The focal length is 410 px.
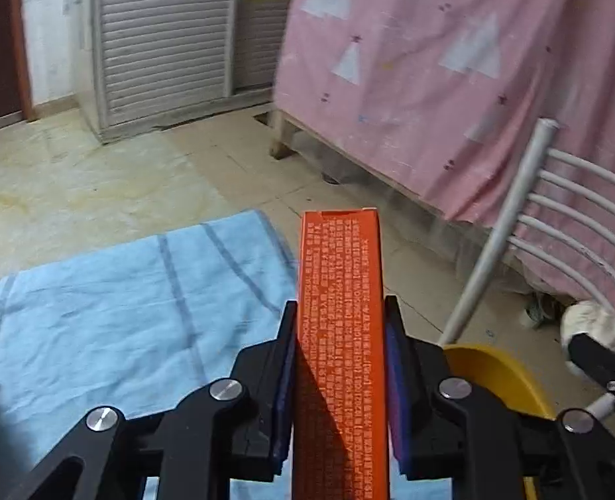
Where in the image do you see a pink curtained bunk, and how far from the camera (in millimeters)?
(568,25), 873 millimeters

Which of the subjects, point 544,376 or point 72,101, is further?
point 72,101

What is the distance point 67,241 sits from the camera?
134.6cm

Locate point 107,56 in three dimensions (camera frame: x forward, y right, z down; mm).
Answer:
(1566, -945, -860)

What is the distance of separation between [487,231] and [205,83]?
1.635 metres

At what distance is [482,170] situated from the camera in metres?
1.166

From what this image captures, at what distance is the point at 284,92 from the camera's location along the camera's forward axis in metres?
1.654

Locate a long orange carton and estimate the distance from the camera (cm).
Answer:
(340, 357), 10.3 cm

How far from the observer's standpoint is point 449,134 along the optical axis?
1.211 m

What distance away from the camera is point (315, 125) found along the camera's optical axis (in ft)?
5.226

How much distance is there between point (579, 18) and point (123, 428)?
4.374 ft

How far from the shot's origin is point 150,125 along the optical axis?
1.950m

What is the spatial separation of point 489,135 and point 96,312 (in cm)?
117.6

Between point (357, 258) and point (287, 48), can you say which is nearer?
point (357, 258)

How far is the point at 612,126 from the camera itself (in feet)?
3.004

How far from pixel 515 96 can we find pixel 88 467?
1277 millimetres

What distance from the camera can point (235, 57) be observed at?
2.088 meters

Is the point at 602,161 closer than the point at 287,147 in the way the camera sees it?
Yes

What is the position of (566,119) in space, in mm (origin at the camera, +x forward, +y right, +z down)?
(1017, 793, -389)

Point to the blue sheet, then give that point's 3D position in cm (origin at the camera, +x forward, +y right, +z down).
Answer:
(85, 304), at (28.3, -17.3, 4.5)
